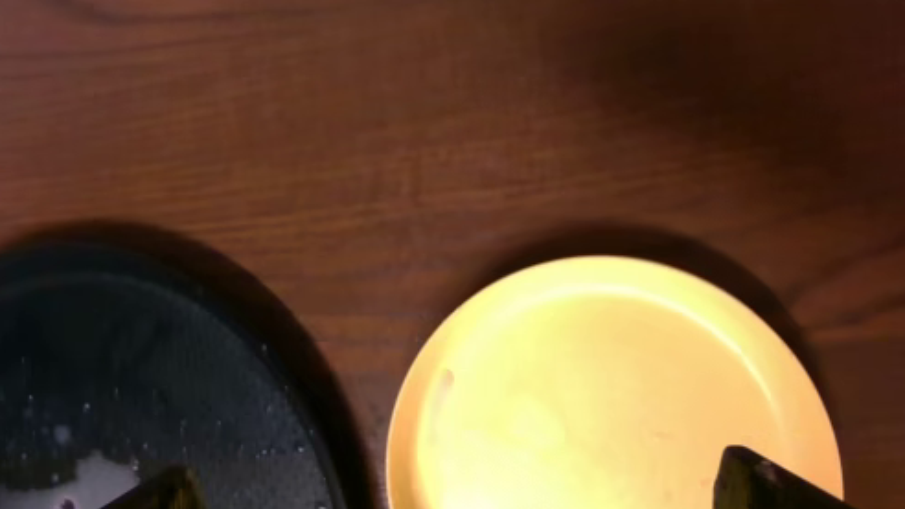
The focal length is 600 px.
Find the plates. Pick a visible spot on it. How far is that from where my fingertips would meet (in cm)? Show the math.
Where the fingertips would meet: pixel (440, 506), depth: about 9.5 cm
Plates: pixel (613, 440), depth: about 27.5 cm
Ahead = object depth - fingertip depth = 27.5 - 9.5 = 18.0 cm
Right of the fingertips: about 7.9 cm
Down from the fingertips: about 3.5 cm
Total distance = sqrt(ahead^2 + right^2 + down^2) = sqrt(18.0^2 + 7.9^2 + 3.5^2) = 20.0 cm
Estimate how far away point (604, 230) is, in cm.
28.6
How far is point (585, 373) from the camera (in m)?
0.278
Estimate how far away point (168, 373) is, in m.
0.324
